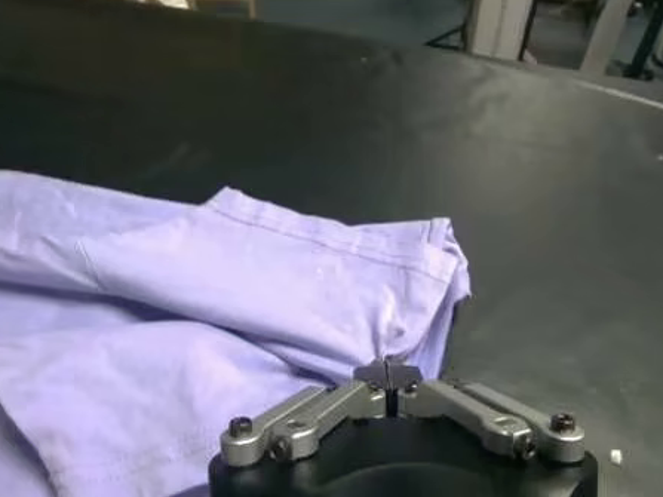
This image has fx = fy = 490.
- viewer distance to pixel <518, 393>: 289 mm
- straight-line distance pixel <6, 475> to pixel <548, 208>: 426 mm
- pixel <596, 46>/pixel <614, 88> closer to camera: Pixel <614, 88>
